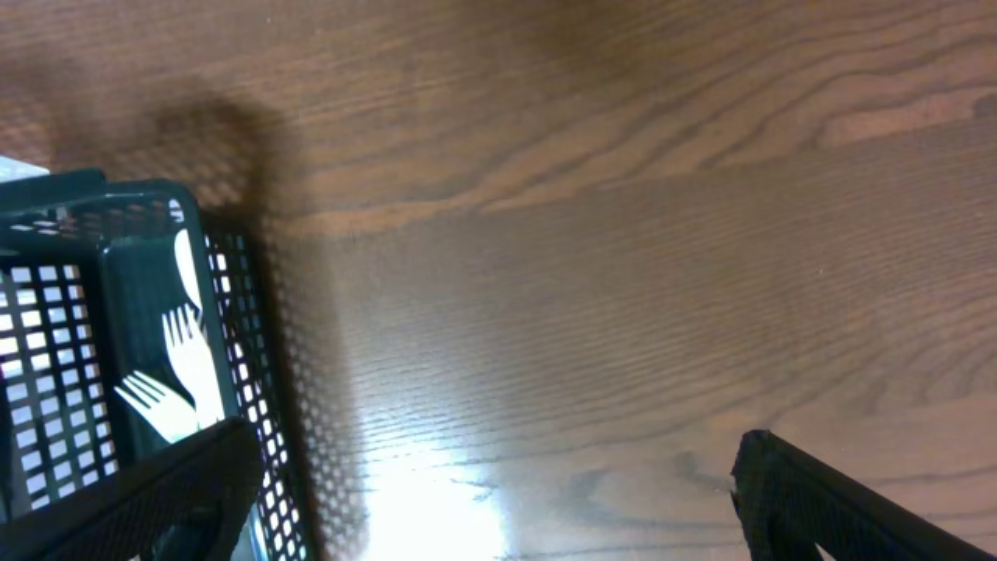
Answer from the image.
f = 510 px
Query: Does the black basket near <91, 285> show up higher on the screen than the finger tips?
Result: yes
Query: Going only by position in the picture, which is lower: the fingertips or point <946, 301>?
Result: the fingertips
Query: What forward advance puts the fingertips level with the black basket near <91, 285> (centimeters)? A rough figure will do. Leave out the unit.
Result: 21
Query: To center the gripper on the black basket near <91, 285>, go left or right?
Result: left
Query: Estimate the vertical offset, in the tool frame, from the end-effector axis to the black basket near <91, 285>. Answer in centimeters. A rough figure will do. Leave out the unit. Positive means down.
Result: 6
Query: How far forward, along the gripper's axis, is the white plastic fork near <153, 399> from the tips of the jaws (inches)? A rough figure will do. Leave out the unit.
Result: 7
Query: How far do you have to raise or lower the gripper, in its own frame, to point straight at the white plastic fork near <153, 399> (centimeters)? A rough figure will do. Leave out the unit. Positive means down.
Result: 13
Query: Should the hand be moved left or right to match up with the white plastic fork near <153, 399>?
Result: left
